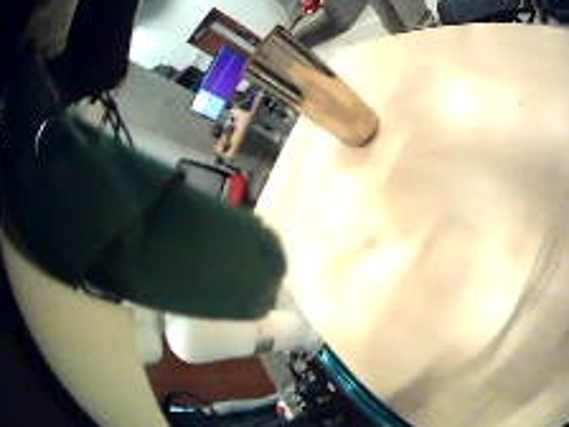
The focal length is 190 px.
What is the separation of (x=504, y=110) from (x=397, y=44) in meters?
0.365

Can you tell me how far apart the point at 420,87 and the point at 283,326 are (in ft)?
1.965

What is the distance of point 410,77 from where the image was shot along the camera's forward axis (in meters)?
0.284

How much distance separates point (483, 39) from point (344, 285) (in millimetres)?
591

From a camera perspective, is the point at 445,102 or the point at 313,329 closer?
the point at 445,102

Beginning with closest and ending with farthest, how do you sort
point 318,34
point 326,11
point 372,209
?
point 372,209 → point 326,11 → point 318,34

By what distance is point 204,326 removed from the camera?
0.338m

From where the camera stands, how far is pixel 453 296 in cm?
18.9

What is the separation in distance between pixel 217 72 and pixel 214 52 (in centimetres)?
210.8

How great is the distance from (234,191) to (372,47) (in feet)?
4.894

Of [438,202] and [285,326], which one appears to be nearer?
[438,202]

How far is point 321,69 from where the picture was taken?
0.822 feet

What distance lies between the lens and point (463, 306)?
174mm

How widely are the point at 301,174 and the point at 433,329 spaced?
1.555ft

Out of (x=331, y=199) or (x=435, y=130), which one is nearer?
(x=435, y=130)

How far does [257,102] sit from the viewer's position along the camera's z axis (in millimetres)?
1139

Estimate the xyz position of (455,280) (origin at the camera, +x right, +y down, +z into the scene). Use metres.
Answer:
(0.222, 0.107, 0.190)

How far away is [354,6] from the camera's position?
1.438 meters

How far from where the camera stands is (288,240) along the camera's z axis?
527 millimetres

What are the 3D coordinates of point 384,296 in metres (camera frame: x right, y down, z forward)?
(0.154, 0.143, 0.278)

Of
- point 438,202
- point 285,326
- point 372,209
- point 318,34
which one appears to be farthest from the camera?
point 318,34

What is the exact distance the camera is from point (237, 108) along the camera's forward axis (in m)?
1.609

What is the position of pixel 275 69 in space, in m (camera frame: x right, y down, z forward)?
(-0.024, -0.207, 0.234)
